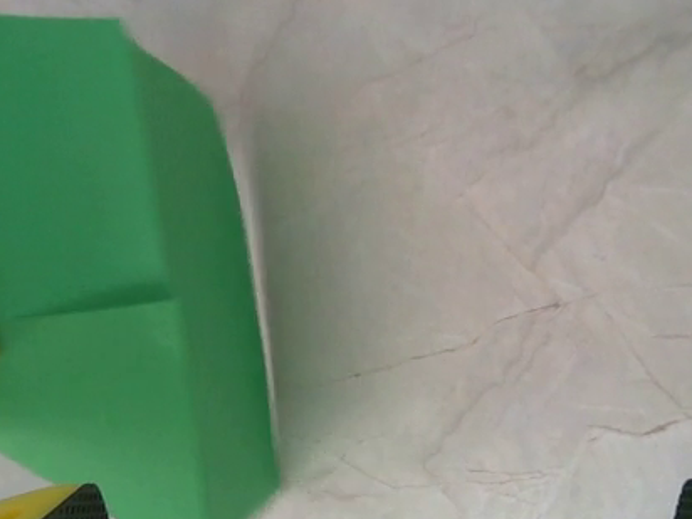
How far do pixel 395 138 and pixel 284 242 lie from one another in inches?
3.01

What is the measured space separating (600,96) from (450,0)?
0.076 metres

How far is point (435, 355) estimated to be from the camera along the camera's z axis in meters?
0.268

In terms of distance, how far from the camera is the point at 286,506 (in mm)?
316

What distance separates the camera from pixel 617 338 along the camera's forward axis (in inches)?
8.84

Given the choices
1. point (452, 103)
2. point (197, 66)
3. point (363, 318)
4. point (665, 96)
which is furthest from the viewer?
point (197, 66)

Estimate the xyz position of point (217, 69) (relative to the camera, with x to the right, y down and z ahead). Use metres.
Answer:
(-0.067, -0.099, 0.349)

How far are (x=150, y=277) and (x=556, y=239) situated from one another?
145mm

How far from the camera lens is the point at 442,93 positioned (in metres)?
0.268

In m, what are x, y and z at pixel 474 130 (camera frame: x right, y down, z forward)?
(0.051, -0.051, 0.259)

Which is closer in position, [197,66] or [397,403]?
[397,403]

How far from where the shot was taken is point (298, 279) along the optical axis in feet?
1.030

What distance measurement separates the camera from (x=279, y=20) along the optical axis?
0.323m

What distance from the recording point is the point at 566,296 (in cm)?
23.6

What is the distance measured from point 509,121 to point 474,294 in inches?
2.68

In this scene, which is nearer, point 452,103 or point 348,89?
point 452,103

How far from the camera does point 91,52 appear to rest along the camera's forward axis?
22.9cm

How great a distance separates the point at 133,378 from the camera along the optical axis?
0.742 ft

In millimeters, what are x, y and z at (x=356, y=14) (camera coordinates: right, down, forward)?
(5, -109, 295)

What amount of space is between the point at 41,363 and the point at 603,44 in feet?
0.722

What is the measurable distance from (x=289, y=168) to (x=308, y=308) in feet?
0.220

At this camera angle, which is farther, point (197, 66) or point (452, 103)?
point (197, 66)

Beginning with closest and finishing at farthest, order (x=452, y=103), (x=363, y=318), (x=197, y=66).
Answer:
(x=452, y=103)
(x=363, y=318)
(x=197, y=66)
